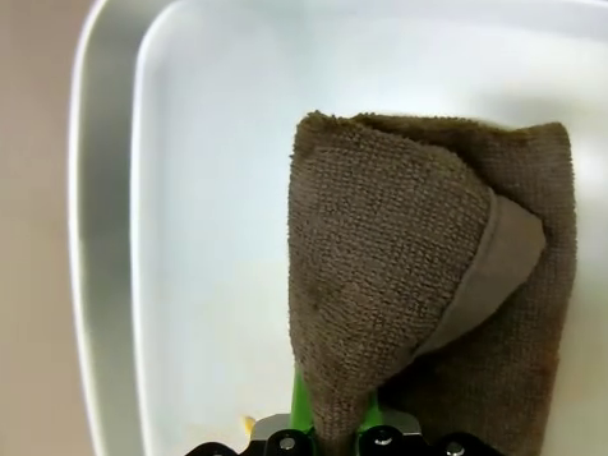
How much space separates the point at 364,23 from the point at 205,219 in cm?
10.0

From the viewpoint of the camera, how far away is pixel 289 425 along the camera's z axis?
4.29 inches

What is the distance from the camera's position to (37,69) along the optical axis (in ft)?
0.77

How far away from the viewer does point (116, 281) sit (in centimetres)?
20.9

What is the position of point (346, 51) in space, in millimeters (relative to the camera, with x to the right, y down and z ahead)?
(15, -62, 156)

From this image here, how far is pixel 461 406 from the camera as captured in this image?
0.12m

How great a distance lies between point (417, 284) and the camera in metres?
0.10

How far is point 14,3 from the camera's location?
0.789 ft

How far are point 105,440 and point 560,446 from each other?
0.22 m

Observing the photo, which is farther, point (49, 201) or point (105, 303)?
point (49, 201)

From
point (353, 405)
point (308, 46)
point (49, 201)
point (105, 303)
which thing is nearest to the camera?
point (353, 405)

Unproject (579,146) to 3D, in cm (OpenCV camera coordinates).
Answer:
(8.6, -2.7, 12.9)

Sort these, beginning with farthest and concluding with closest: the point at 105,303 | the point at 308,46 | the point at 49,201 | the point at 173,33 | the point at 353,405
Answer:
the point at 49,201, the point at 105,303, the point at 173,33, the point at 308,46, the point at 353,405

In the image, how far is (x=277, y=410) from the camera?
19.2 cm

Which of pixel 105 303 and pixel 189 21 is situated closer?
pixel 189 21

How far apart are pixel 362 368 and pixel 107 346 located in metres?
0.16

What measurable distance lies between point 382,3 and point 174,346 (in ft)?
0.56

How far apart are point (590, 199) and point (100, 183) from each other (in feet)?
0.64

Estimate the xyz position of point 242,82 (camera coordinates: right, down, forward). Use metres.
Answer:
(-0.024, -0.057, 0.175)

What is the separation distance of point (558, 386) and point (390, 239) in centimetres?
9.7

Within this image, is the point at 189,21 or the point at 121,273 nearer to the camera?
the point at 189,21

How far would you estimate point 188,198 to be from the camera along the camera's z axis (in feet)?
0.64

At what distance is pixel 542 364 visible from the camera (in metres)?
0.12
